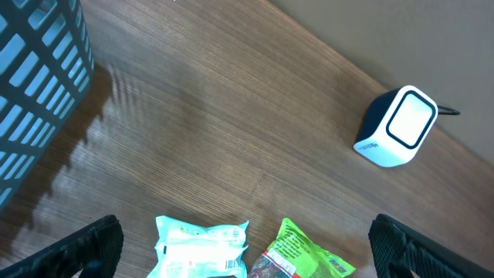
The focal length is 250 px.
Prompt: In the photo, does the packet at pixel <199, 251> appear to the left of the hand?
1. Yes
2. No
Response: 1

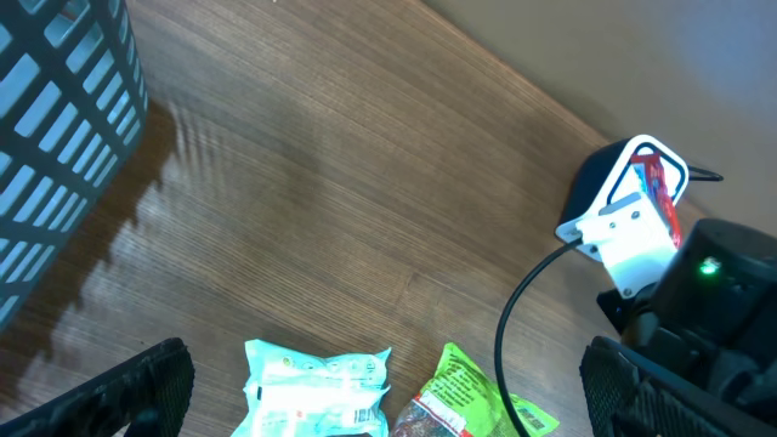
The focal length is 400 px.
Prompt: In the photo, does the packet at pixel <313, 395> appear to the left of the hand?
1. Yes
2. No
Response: 1

